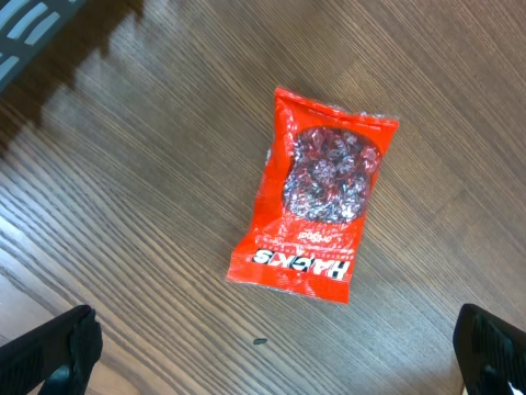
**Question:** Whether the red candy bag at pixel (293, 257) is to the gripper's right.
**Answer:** Yes

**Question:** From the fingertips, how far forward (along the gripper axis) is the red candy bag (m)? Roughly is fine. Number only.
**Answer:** 0.18

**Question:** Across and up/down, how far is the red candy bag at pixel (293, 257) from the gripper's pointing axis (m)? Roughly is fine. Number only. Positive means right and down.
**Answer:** [0.01, 0.10]

